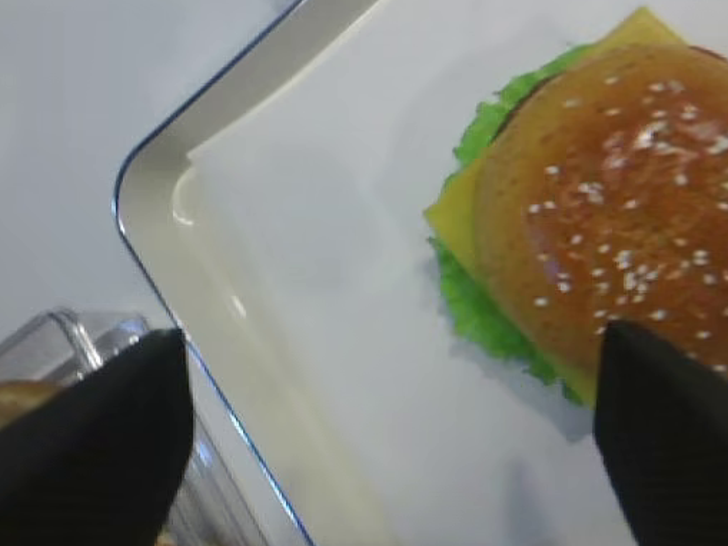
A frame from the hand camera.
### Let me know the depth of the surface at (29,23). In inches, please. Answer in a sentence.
The depth is 13.4 inches.

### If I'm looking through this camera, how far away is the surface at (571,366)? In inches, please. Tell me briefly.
About 7.7 inches from the camera.

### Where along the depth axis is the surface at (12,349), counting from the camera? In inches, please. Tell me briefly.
11.4 inches, roughly.

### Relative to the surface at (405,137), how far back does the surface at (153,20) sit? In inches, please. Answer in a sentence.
The surface at (153,20) is 1.7 inches farther back.

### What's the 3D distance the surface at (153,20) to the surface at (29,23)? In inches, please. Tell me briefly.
Roughly 2.8 inches in a straight line.

